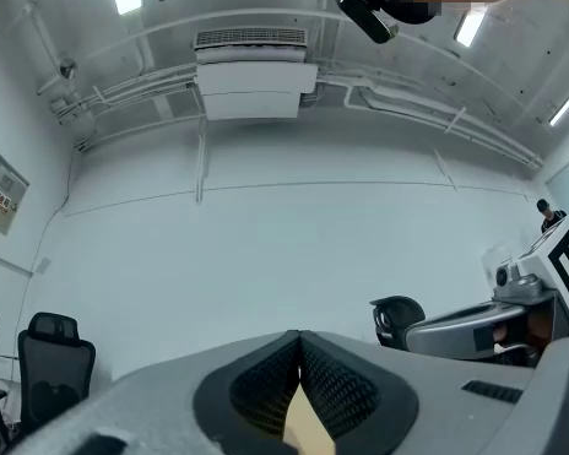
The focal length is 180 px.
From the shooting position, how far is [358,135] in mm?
1854

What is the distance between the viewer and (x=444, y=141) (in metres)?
2.009

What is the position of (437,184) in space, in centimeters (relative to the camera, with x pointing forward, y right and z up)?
(157.4, 158.6, 47.7)

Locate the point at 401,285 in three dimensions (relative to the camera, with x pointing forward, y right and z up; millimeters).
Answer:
(1095, 803, -391)

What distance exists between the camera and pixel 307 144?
1735 mm

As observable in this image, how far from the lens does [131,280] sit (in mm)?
1074

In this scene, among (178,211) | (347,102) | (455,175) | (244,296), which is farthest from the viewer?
(455,175)

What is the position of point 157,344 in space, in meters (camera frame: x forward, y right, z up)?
(0.898, -0.794, -0.701)

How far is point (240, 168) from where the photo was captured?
1.560 m

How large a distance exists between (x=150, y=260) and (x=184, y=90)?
5.389 ft

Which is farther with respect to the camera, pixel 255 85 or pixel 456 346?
pixel 255 85

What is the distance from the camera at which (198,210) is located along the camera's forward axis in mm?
1351

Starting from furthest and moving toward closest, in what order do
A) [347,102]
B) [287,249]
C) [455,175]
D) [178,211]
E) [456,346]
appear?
[455,175] → [347,102] → [178,211] → [287,249] → [456,346]

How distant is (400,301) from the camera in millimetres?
640

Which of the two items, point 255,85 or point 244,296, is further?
point 255,85

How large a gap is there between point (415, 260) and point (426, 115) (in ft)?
5.064

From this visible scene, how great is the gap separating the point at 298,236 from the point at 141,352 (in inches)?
51.07

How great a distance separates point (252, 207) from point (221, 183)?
370 mm

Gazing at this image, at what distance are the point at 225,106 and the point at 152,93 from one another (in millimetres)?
831

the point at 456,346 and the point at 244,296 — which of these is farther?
the point at 244,296

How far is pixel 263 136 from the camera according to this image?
177.9cm

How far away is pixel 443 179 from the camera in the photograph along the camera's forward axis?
1.618 meters

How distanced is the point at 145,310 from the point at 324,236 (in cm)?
131.1
